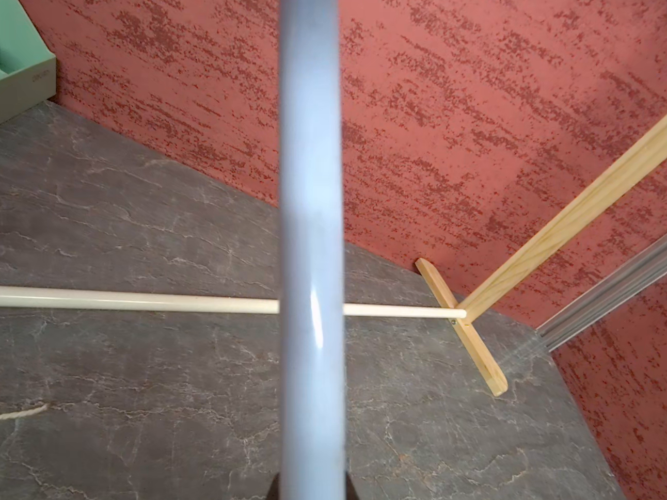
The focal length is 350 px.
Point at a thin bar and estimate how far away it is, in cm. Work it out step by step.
Location: (311, 219)
Endpoints: (280, 295), (343, 295)
Apparent size = 343 − 280 = 63 px
Physical size ≈ 1.0 cm
Distance from the camera = focal length × physical size / apparent size = 350 × 1.0 / 63 = 5.6 cm
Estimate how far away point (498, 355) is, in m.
0.521
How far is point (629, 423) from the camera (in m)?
0.521
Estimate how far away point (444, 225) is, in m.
0.538
